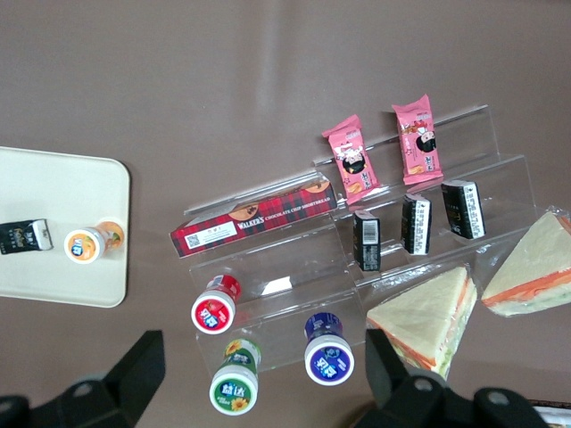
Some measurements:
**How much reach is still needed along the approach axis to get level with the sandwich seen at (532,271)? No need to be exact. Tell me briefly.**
About 24cm along the axis.

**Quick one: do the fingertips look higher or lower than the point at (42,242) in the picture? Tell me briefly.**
In the picture, the fingertips appear lower than the point at (42,242).

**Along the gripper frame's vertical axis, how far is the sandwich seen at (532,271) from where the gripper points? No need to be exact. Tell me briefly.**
Move the gripper 4cm down.

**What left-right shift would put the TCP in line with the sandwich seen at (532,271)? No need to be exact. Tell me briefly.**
Probably 29cm to the right.

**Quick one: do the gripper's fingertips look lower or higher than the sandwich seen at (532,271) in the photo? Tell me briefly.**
The gripper's fingertips are lower in the photo.

